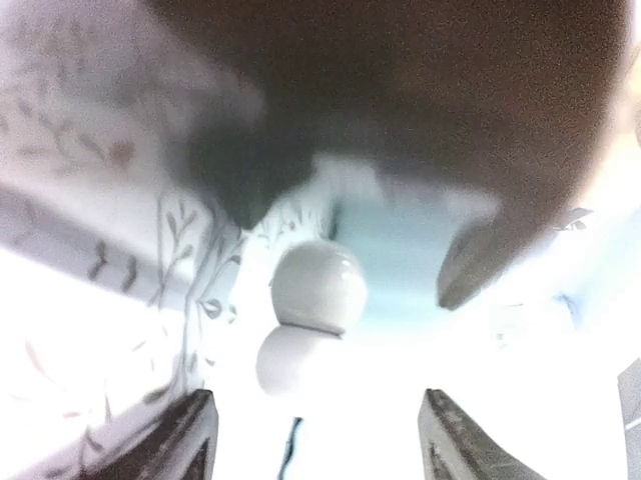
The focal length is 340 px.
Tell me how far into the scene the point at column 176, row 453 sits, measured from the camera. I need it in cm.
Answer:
Around 6.3 centimetres.
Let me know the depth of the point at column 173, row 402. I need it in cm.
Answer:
Somewhere near 7.7 centimetres.
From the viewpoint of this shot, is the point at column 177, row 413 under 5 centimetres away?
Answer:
No.
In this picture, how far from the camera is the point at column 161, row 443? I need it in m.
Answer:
About 0.061 metres.
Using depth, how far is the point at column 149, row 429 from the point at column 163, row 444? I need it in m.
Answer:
~0.008 metres
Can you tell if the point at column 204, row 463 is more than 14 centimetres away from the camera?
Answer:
No.
